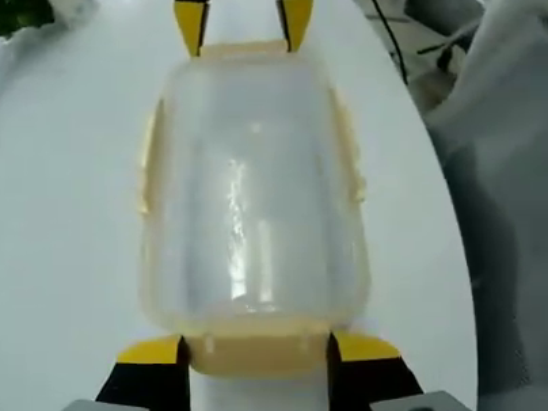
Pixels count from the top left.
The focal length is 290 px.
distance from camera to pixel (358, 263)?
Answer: ~0.194 m.
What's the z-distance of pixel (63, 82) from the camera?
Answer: ~0.296 m.
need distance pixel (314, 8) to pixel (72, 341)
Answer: ~0.474 m.
